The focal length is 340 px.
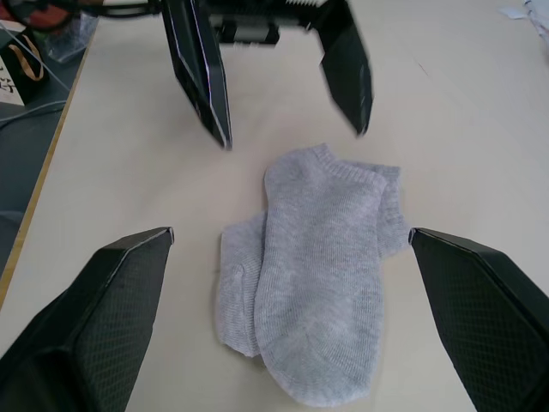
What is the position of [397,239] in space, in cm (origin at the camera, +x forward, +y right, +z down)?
(21.2, 7.7, 2.3)

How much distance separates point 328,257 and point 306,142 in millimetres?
104

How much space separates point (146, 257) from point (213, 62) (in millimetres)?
84

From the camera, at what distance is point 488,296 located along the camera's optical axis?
6.7 cm

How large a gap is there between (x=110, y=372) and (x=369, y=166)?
22.6 centimetres

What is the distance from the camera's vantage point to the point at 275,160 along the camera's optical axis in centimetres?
24.5

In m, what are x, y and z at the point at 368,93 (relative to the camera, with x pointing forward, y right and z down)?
(0.168, 0.047, -0.056)

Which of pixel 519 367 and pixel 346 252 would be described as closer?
pixel 519 367

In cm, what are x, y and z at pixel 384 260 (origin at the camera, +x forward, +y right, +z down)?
(20.1, 6.5, 3.4)

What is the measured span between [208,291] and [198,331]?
2.1 centimetres

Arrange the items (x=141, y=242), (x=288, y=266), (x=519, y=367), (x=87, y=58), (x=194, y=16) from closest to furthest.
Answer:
(x=519, y=367), (x=141, y=242), (x=194, y=16), (x=288, y=266), (x=87, y=58)

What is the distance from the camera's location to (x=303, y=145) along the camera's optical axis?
0.262 metres

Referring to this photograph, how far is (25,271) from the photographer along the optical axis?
177 mm

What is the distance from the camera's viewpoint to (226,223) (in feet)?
0.679

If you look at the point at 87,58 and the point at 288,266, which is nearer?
the point at 288,266

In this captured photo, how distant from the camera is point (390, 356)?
16.3 cm

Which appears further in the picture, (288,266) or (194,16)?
(288,266)

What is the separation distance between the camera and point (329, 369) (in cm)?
15.8

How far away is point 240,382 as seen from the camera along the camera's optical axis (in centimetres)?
15.2

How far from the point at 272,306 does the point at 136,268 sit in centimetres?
11.0

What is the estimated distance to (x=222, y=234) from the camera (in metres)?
0.200

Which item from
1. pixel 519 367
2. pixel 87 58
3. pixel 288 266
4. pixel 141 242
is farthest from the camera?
pixel 87 58

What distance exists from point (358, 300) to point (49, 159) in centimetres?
22.0
